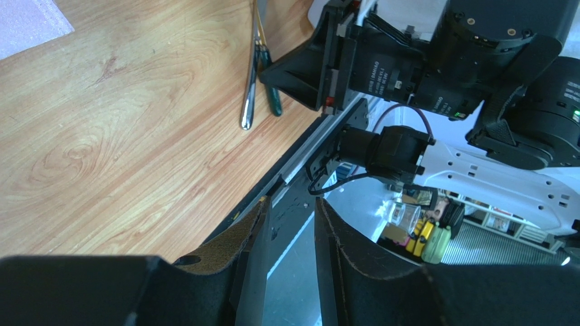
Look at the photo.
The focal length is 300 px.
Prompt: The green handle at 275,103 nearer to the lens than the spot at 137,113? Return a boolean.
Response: False

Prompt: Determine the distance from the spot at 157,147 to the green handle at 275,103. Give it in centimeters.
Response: My estimate is 15.1 centimeters.

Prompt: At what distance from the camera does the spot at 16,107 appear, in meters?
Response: Roughly 0.177 meters.

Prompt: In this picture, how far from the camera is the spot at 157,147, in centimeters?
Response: I'd estimate 25.9 centimeters.

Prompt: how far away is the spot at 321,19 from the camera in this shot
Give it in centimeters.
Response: Estimated at 24.1 centimeters.

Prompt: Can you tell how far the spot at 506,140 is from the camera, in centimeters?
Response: The camera is 22.4 centimeters from the spot at 506,140.

